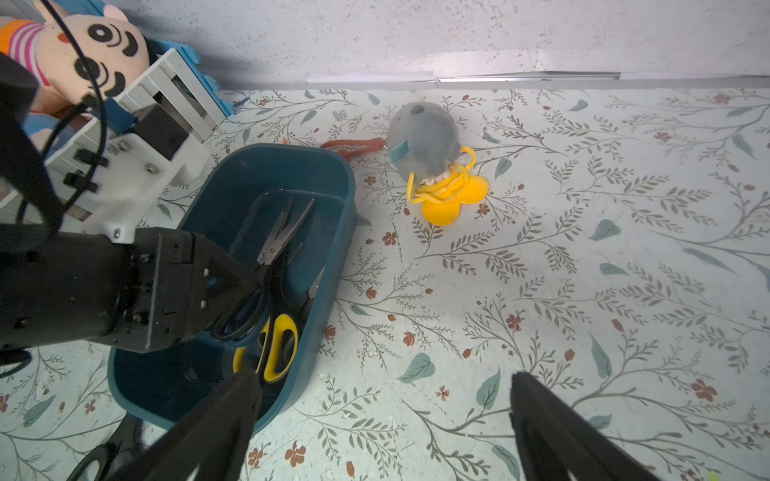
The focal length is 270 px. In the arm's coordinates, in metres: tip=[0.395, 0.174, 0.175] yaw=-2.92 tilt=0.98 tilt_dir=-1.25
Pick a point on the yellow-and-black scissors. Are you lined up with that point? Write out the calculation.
Yellow-and-black scissors: pixel (282, 331)
Spot straight below the gripper: (409, 393)
Gap right in the image ≈ -0.122 m
Gap up in the image ≈ 0.048 m
Image right, in the arm's axes = (cos(yaw), sin(yaw)) = (cos(-2.92), sin(-2.92)) = (-0.976, -0.220)
Image up, in the arm's axes = (-sin(yaw), cos(yaw)) = (0.220, -0.976)
Move = gap right × image right + gap up × image up = -0.122 × (-0.976, -0.220) + 0.048 × (0.220, -0.976) = (0.130, -0.020) m
New position = tip + move = (0.395, 0.174) + (0.130, -0.020) = (0.525, 0.154) m
Length of the move = √(0.130² + (-0.020)²) = 0.132 m
Lined up (within 0.02 m)? 0.132 ≥ 0.02, so no
